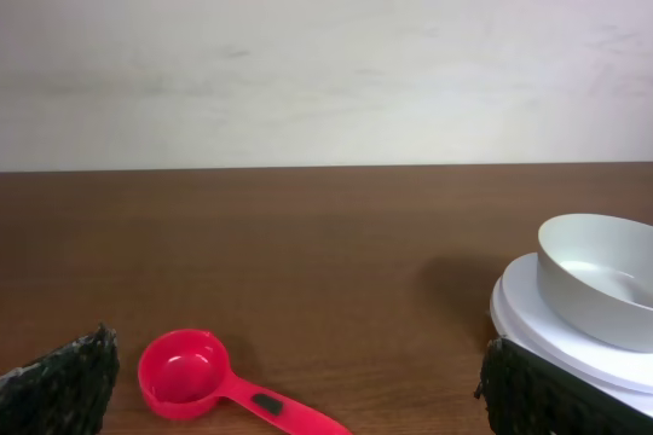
Right now, the scoop at <186, 373> is 21.6 cm from the gripper tips.
